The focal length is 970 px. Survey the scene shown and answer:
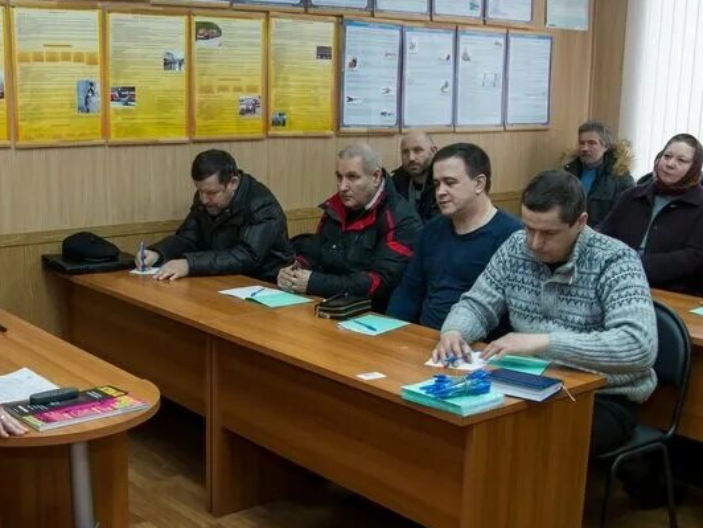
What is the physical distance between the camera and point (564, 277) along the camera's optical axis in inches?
117

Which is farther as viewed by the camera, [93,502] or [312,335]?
[312,335]

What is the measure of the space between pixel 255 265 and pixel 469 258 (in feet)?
3.81

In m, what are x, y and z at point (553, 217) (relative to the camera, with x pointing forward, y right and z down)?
(2.86, 0.57, -0.13)

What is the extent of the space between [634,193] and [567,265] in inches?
67.4

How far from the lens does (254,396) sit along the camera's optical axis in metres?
3.23

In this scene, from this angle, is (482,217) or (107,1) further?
(107,1)

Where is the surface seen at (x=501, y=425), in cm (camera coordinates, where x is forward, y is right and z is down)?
(249, 38, 41)

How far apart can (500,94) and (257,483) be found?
3.24 m

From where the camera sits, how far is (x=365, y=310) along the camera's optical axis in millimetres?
3450

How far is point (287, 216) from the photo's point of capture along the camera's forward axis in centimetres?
504

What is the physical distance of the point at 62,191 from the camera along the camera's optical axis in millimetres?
4243

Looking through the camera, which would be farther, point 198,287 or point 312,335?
point 198,287

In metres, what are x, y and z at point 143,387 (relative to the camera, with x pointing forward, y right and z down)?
(2.49, -0.54, 0.32)

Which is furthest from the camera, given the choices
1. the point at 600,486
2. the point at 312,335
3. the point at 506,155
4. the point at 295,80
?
the point at 506,155

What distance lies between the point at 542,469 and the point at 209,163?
2.11 metres

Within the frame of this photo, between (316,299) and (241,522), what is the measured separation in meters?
0.88

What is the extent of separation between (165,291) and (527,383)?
1.72m

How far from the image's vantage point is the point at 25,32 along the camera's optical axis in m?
4.00

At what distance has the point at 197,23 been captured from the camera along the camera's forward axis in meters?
4.52

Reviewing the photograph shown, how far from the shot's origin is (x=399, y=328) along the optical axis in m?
3.24

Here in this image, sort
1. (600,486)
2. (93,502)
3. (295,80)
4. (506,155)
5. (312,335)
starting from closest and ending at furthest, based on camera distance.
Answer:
(93,502)
(312,335)
(600,486)
(295,80)
(506,155)

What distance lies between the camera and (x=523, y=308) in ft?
10.2
